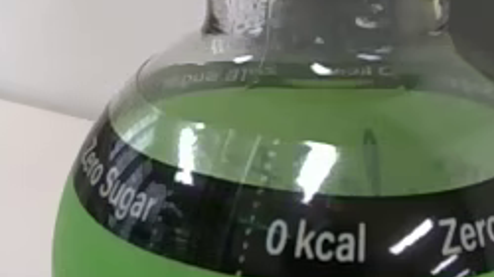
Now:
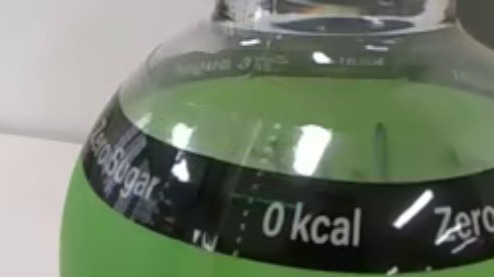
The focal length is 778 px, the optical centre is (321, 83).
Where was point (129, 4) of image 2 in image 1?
out of view
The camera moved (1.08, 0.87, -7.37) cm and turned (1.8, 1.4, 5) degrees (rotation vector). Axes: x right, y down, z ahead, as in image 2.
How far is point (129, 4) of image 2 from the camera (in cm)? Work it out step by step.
Same point in image 1: out of view, so can't triangulate
Depth by eye: about 55.3 cm
